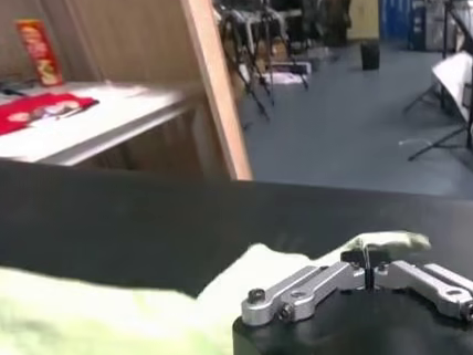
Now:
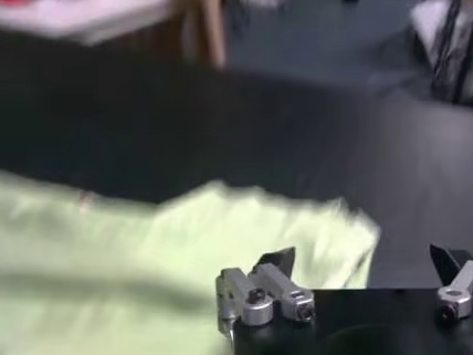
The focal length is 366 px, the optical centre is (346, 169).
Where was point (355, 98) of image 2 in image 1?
[380, 211]
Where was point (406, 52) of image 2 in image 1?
[434, 109]
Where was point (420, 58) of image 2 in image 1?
[450, 113]
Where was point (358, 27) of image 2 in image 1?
[382, 92]
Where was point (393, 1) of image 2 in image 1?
[414, 63]
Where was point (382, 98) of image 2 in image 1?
[420, 206]
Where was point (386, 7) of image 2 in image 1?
[406, 69]
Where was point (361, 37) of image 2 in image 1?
[386, 101]
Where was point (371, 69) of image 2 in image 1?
[401, 132]
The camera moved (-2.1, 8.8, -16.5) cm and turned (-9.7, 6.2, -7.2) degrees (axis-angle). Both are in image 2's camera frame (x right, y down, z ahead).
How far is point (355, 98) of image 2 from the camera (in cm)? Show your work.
In image 1: (380, 211)
Lens distortion: small
With the camera's turn undone = (380, 211) rotated by (9.7, -6.2, 7.2) degrees = (339, 150)
Parallax in y = 150 - 98 = 52 px
Pixels from centre = 150 - 169 = -19 px
Depth = (focal length * move down - pixels from centre * move ahead) / parallax = (366 * 8.8 - (-19) * (-16.5)) / 52 = (3220.8 - 313.5) / 52 = 2907.3 / 52 = 55.9 cm
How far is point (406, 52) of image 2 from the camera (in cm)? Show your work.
In image 1: (434, 109)
Lens distortion: small
With the camera's turn undone = (434, 109) rotated by (9.7, -6.2, 7.2) degrees = (407, 55)
Parallax in y = 55 - 52 = 3 px, too small to triangulate
Estimated depth: about 328.5 cm
